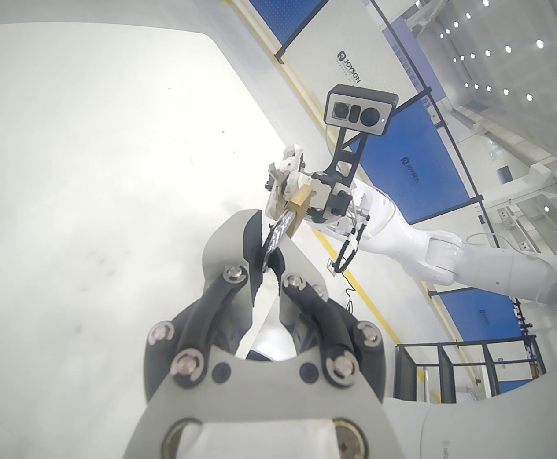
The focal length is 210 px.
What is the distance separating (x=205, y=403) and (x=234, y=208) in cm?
38.0

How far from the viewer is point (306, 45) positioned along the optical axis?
8.056 feet

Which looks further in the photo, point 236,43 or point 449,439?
point 236,43

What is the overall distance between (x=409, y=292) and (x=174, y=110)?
3610mm

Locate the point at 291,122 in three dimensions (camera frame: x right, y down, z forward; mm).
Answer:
(149, -1212, 2359)

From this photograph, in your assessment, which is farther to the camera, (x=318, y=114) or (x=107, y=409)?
(x=318, y=114)

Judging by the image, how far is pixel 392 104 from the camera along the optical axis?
0.647 ft

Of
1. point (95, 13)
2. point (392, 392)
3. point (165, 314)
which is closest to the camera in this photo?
point (165, 314)

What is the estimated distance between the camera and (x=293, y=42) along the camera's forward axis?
8.175 feet

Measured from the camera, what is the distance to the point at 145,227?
282mm

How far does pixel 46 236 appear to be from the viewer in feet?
0.664

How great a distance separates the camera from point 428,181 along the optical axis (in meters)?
2.812

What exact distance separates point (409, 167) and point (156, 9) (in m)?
3.100

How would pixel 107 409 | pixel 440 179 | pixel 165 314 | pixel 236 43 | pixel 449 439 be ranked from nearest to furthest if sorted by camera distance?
pixel 107 409
pixel 165 314
pixel 449 439
pixel 236 43
pixel 440 179

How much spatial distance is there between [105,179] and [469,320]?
5.361m

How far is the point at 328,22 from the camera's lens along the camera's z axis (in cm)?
223.0

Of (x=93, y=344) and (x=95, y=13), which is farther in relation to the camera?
(x=95, y=13)

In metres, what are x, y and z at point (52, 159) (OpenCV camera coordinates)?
(-0.271, -0.084, 0.225)

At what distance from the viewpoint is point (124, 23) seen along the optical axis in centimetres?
112.8

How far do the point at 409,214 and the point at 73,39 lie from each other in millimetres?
3691

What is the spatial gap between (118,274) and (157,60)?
0.422 metres

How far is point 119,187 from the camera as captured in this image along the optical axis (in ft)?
0.892

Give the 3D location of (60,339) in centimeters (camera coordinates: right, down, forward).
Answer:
(-21.7, 11.0, 18.6)
